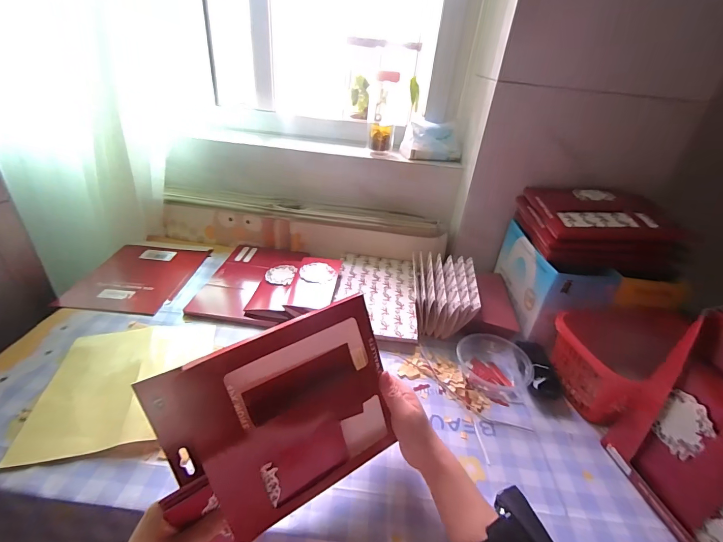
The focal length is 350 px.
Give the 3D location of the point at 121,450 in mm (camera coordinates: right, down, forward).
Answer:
(-292, 219, 430)

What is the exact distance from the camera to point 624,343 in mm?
572

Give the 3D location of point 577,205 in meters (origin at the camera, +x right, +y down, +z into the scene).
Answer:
(0.402, -0.123, 0.657)

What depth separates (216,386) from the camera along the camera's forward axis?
340mm

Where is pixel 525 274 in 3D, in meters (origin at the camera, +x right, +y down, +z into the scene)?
(0.310, 0.007, 0.667)

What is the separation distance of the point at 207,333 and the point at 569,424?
1.927 feet

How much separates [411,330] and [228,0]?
879mm

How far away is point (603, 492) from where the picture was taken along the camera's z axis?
0.441 m

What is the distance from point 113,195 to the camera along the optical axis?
78.0 centimetres

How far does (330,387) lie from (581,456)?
14.45 inches

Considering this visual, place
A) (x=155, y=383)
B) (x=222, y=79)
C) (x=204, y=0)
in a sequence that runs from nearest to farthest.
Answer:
(x=155, y=383) < (x=204, y=0) < (x=222, y=79)

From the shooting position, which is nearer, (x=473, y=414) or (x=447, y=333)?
(x=473, y=414)

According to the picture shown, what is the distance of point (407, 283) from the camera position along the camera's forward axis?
751mm

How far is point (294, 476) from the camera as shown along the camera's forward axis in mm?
372

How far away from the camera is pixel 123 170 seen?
29.41 inches

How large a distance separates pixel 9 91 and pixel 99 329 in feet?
1.782

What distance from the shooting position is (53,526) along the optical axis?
1.427 ft

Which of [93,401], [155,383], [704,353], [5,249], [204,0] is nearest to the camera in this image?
[155,383]

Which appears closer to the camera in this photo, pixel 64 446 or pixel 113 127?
pixel 64 446

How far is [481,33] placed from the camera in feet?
2.596

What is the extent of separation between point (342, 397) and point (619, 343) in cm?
47.3

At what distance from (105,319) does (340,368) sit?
467mm
